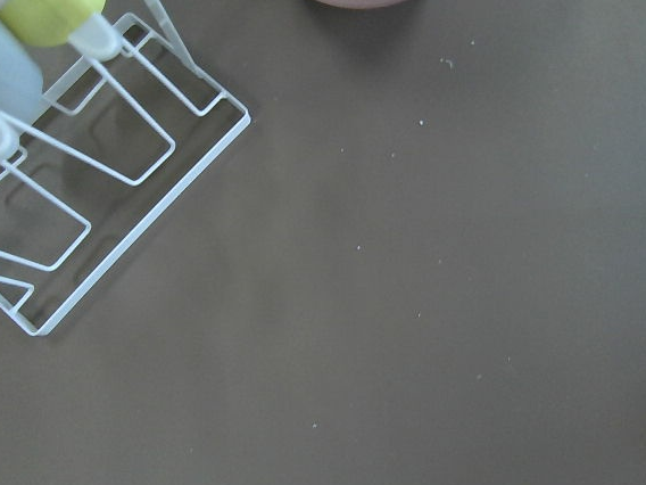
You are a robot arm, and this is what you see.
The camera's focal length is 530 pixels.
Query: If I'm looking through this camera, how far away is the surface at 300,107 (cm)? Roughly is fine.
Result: 41
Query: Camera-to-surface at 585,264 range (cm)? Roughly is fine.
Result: 38
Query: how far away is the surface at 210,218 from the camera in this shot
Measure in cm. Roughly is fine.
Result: 39
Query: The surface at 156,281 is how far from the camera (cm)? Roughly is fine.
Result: 39
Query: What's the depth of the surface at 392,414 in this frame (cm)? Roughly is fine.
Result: 37
